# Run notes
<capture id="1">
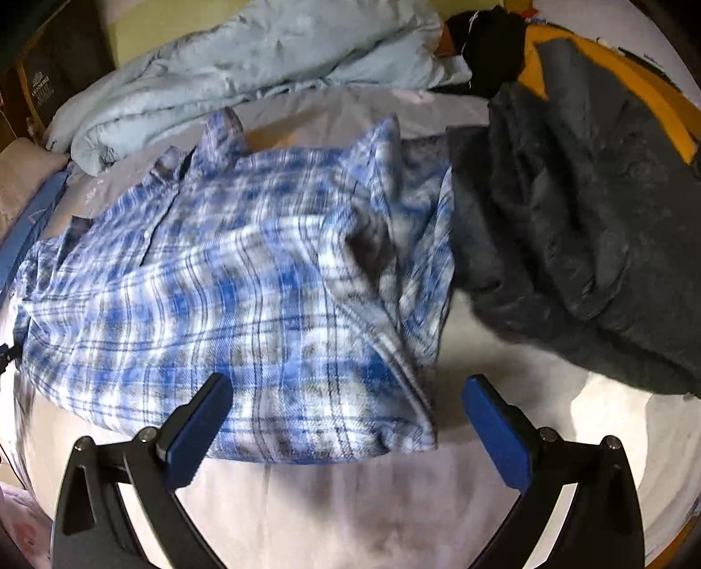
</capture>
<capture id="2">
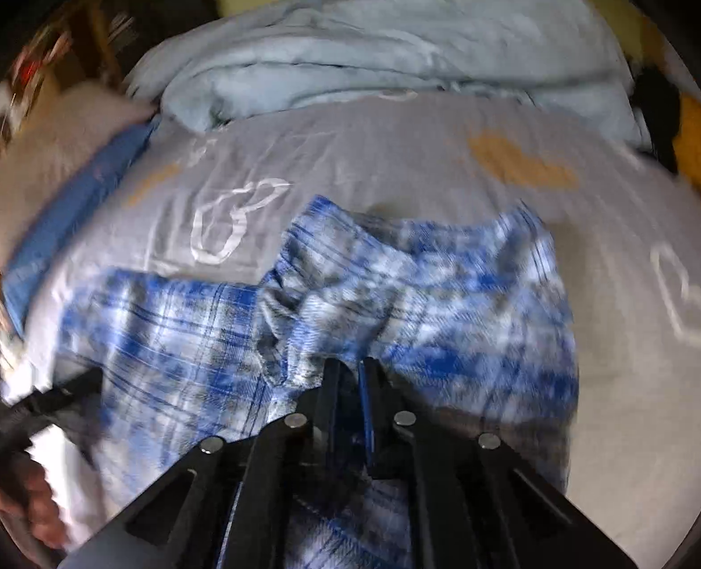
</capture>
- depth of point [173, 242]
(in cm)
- From the viewpoint of this photo, point [173, 242] is 24.9 cm away.
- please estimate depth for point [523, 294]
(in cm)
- From where the picture was taken, point [523, 294] is about 12.0 cm away.
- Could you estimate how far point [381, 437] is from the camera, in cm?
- The scene depth at point [381, 437] is 7.1 cm.
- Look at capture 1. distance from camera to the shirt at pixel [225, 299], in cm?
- Seen from the camera, the shirt at pixel [225, 299] lies at a depth of 15.7 cm.
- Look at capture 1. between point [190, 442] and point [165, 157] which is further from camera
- Of point [190, 442] and point [165, 157], the camera is farther from point [165, 157].
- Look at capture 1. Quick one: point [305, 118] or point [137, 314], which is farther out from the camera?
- Between point [305, 118] and point [137, 314], the one that lies farther from the camera is point [305, 118].
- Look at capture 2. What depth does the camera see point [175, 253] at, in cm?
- The photo places point [175, 253] at a depth of 23.4 cm.
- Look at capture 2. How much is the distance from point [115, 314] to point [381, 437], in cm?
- Measured point to point, point [115, 314] and point [381, 437] are 18.9 cm apart.
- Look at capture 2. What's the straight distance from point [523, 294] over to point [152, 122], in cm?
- Going straight from point [523, 294] to point [152, 122] covers 94.4 cm.
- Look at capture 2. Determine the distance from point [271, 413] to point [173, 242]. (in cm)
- The estimated distance from point [173, 242] to point [271, 413] is 23.5 cm.
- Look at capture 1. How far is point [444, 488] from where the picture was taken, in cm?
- The z-distance from the camera to point [444, 488] is 10.9 cm.
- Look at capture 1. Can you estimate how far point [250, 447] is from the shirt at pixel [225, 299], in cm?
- A string stretched from the shirt at pixel [225, 299] to point [250, 447] would measure 8.9 cm.
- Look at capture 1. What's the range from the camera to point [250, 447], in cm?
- The depth of point [250, 447] is 11.4 cm.
